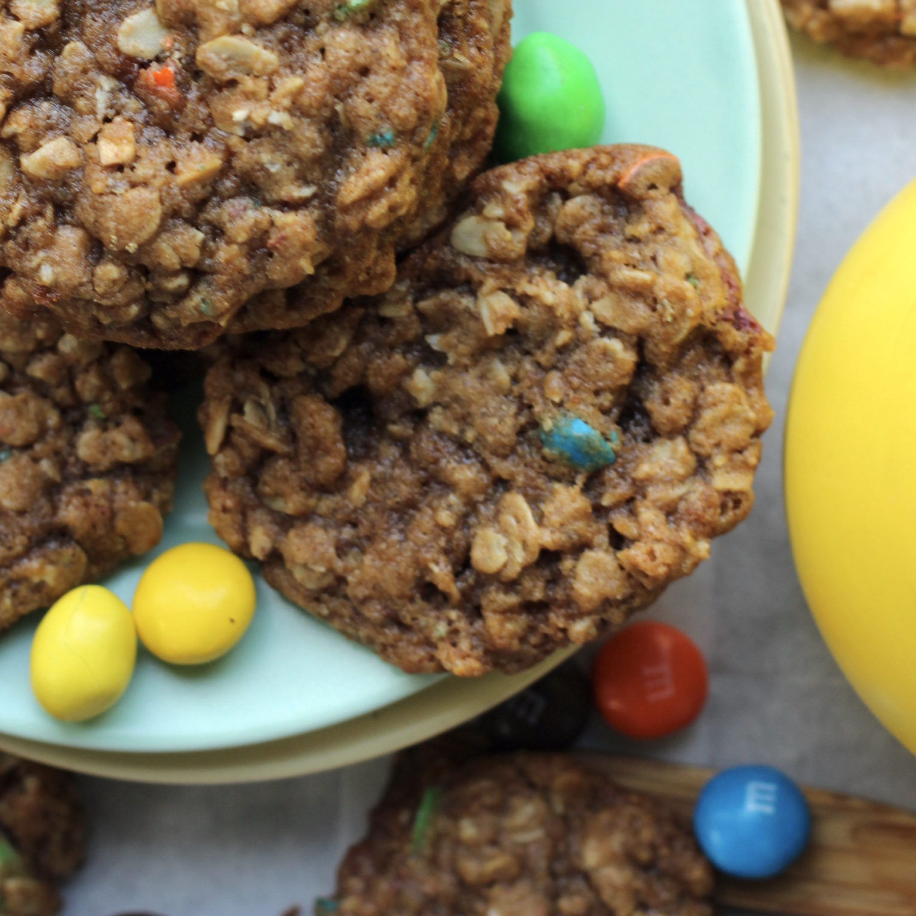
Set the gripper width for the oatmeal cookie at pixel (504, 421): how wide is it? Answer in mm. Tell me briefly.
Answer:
The oatmeal cookie at pixel (504, 421) is approximately 60 mm in width.
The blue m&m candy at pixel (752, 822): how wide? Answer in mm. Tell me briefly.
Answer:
To fit around the blue m&m candy at pixel (752, 822), the fingers should spread 14 mm.
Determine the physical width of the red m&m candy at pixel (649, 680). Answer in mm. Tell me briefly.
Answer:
The estimated width of the red m&m candy at pixel (649, 680) is 15 mm.
